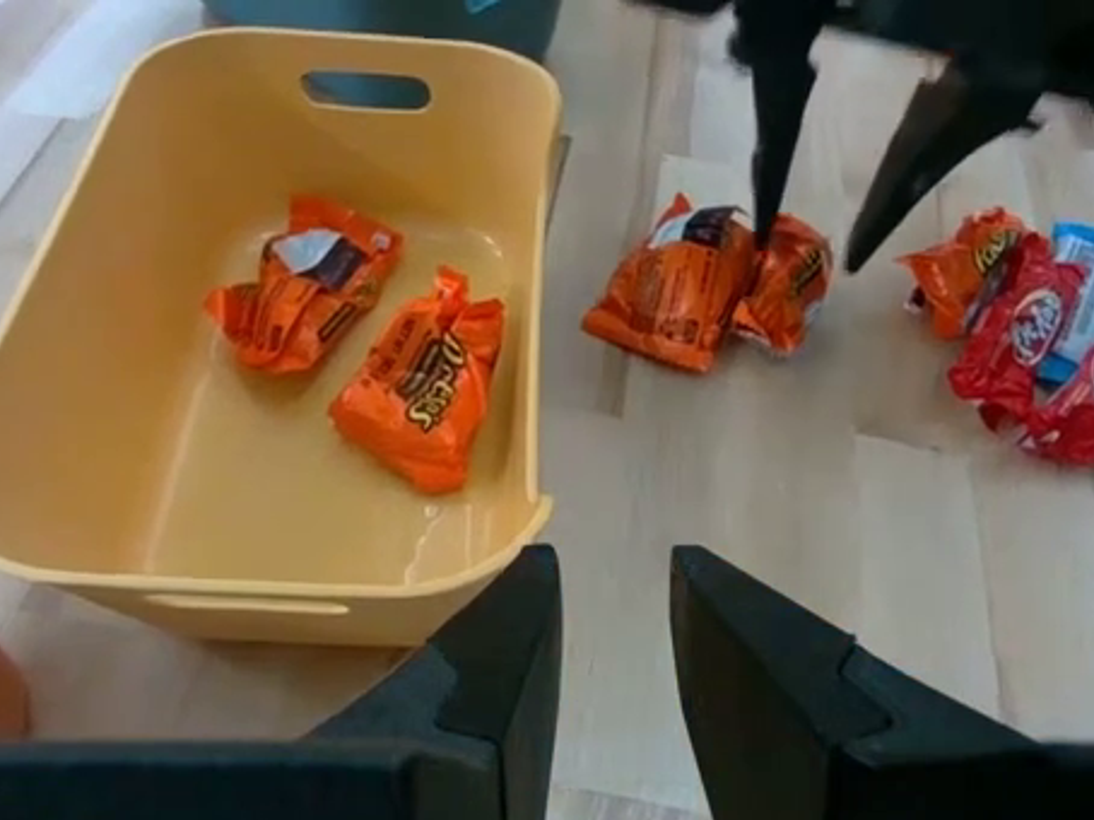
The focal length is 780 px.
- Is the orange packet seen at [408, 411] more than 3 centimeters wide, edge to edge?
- Yes
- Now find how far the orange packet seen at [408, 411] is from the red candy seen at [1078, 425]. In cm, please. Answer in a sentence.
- The actual distance between the red candy seen at [1078, 425] and the orange packet seen at [408, 411] is close to 23.8 centimeters.
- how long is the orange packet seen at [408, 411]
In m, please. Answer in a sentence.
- End to end, the orange packet seen at [408, 411] spans about 0.067 meters.
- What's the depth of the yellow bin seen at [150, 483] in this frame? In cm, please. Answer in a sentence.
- The camera sees the yellow bin seen at [150, 483] at a depth of 25.6 centimeters.
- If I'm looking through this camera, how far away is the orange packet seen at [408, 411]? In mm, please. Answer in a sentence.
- The z-distance from the camera to the orange packet seen at [408, 411] is 256 millimeters.
